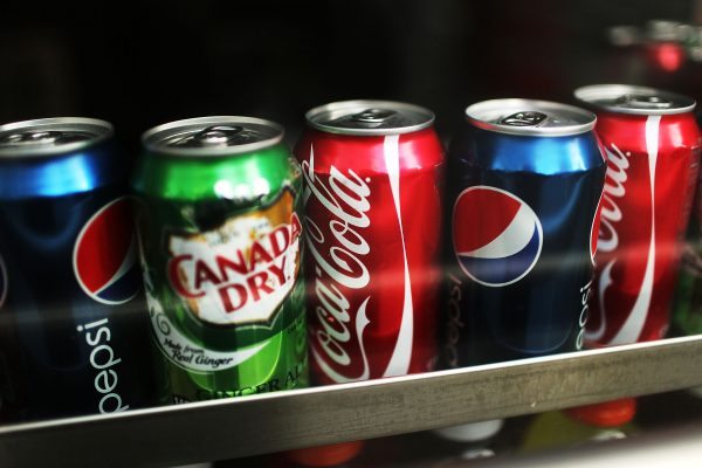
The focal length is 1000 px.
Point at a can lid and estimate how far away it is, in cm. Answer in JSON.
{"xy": [213, 136], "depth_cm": 39.2}
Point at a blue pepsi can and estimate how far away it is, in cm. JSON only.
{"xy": [520, 231], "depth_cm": 40.2}
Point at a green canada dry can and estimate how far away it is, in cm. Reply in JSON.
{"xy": [221, 257], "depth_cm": 36.6}
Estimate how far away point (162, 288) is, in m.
0.378
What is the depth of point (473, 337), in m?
0.430
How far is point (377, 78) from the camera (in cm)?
48.8
